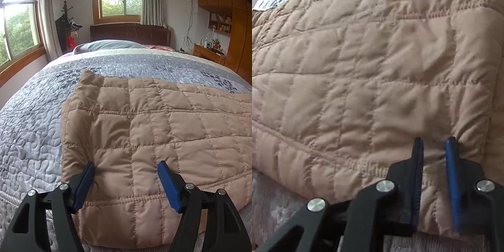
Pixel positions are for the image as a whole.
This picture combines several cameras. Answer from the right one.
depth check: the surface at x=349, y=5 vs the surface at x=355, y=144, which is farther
surface at x=349, y=5

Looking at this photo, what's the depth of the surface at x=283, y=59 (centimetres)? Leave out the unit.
24

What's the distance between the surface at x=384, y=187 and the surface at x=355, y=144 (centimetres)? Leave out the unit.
7

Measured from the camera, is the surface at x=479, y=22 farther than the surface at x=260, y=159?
no

